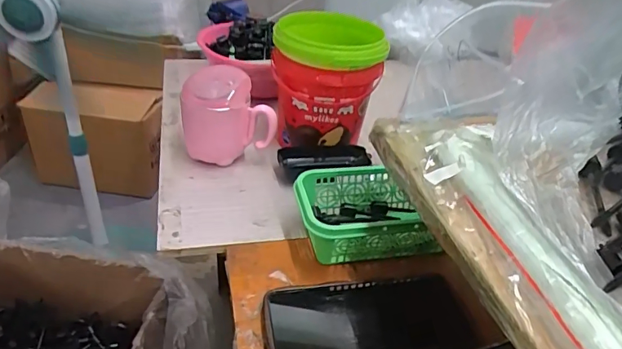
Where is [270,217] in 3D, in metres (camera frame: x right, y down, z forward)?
(-0.042, 0.045, 0.489)

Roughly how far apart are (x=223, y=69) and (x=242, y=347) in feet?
1.100

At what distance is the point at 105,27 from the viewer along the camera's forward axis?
5.446 ft

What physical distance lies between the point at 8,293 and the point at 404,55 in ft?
2.860

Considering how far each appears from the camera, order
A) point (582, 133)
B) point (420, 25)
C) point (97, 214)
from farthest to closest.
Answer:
point (97, 214) > point (420, 25) > point (582, 133)

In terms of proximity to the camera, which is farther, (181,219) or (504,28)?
(504,28)

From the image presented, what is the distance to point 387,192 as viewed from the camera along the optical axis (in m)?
0.495

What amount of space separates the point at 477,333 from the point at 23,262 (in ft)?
2.494

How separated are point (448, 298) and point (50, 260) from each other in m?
0.685

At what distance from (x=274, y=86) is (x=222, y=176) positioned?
0.606ft

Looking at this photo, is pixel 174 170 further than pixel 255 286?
Yes

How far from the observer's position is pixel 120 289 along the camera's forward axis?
802mm

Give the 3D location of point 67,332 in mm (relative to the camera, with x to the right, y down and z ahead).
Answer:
(-419, 272, 803)

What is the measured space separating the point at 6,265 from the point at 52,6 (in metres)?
0.473

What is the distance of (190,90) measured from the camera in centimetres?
52.0

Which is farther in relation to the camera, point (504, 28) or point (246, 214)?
point (504, 28)

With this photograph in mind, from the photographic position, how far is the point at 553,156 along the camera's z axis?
0.303 m

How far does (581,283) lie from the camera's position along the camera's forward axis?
0.233 m

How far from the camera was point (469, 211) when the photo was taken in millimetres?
296

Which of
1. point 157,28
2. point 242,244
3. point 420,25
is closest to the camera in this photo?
point 242,244

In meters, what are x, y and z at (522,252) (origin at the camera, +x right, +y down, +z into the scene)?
(0.116, 0.043, 0.256)

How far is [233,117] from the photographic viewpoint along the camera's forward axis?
52.7 cm

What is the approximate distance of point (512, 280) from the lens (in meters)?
0.246
